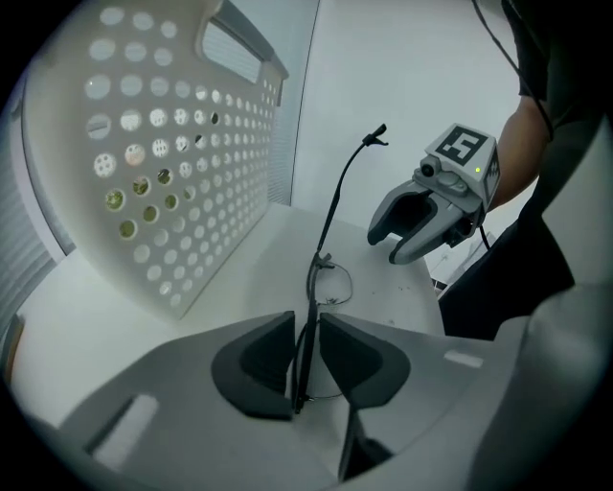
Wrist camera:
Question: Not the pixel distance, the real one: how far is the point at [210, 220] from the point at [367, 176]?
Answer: About 91.3 centimetres.

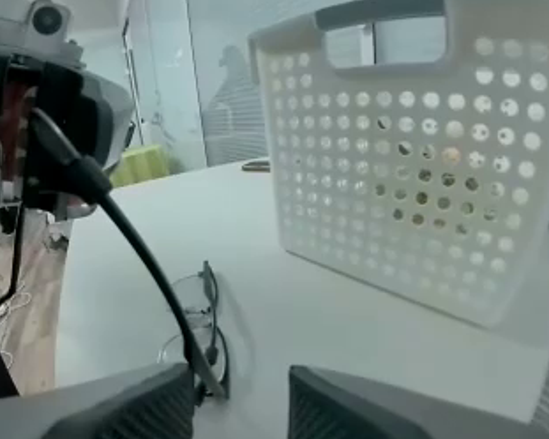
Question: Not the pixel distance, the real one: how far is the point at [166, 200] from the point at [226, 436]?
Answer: About 47.8 centimetres.

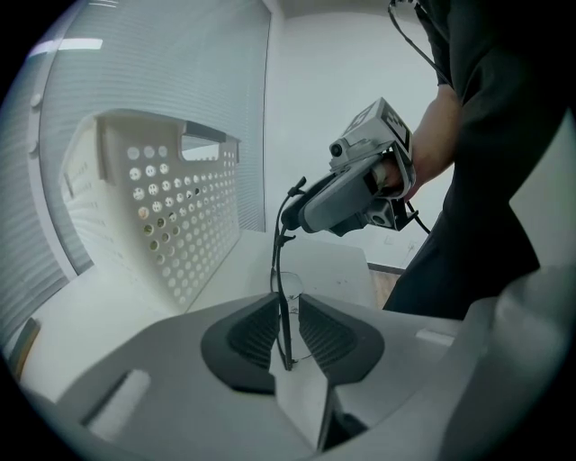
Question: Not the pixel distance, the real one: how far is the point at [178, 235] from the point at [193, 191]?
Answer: About 5.6 centimetres.

